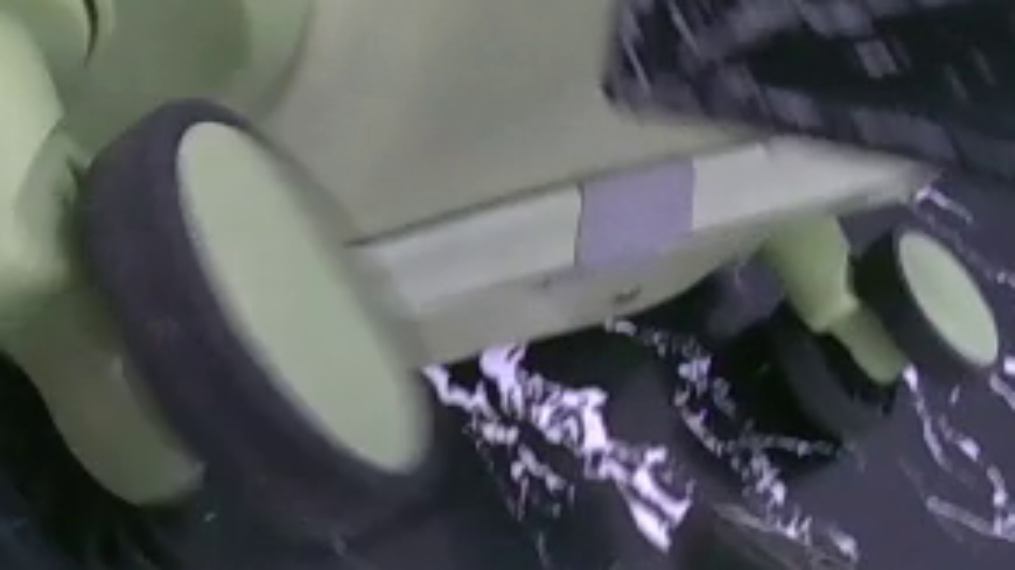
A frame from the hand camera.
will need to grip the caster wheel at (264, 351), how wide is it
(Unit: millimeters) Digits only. 51
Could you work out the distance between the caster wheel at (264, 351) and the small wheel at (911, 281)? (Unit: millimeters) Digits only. 336
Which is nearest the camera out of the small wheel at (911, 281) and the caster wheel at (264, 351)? caster wheel
